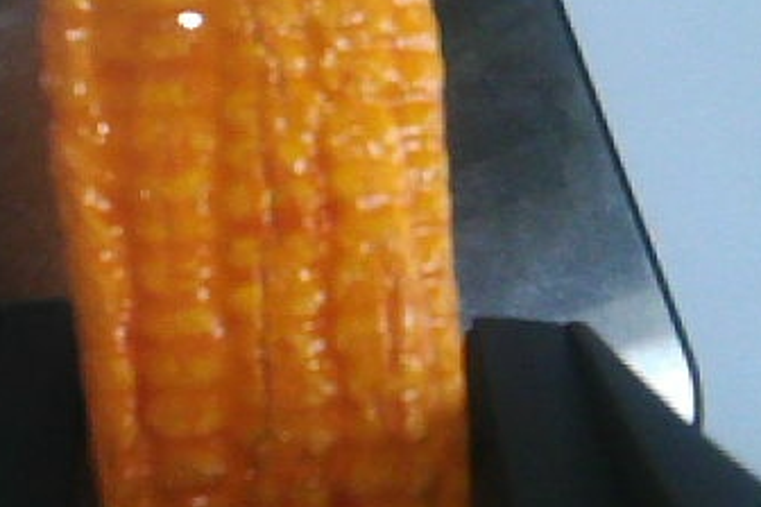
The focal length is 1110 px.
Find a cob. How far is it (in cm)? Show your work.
Location: (245, 75)
Edges: (62, 205), (446, 179)
Size in the image = √((446 − 62)² + (205 − 179)²) = 385 px
Real size ≈ 3.5 cm
Depth = focal length × real size / size in the image = 1110 × 3.5 / 385 = 10.1 cm
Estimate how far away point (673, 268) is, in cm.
23.3
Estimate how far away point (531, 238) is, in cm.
17.8
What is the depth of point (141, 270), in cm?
9.4
